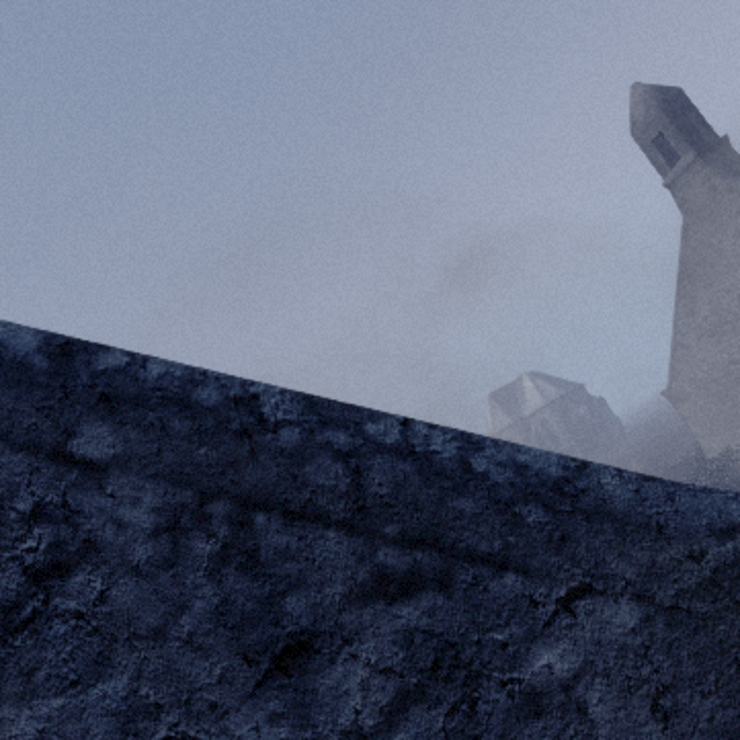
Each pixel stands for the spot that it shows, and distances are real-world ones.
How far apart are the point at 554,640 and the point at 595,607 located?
0.11 m

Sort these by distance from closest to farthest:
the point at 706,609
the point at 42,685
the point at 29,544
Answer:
the point at 42,685 → the point at 29,544 → the point at 706,609

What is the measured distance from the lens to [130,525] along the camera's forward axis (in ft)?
4.44

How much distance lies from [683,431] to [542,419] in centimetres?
2816

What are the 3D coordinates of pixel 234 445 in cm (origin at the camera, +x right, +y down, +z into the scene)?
(-31, 18, 145)

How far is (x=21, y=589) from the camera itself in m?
1.29

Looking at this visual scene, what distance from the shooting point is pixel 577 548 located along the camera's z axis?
1437 millimetres

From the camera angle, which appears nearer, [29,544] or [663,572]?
[29,544]

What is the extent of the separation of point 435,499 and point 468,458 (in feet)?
0.50

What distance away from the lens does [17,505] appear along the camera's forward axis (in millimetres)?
1340

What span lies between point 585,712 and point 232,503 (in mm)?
850

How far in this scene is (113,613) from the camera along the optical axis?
129 cm

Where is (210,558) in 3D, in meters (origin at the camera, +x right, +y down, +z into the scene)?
(-0.35, 0.41, 1.35)

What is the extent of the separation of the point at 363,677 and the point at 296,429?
0.56m

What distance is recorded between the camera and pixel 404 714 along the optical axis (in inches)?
50.9

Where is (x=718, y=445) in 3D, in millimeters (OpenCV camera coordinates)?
(13925, 3281, 27904)

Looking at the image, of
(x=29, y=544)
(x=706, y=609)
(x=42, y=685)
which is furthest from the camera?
(x=706, y=609)

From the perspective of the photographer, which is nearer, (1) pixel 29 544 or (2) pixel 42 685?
(2) pixel 42 685

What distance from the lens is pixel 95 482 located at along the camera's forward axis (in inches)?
54.1

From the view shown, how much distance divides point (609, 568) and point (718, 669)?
29cm

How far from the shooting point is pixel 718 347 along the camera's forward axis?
26.1 meters

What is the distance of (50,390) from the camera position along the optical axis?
4.78 ft

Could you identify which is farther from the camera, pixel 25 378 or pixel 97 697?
pixel 25 378
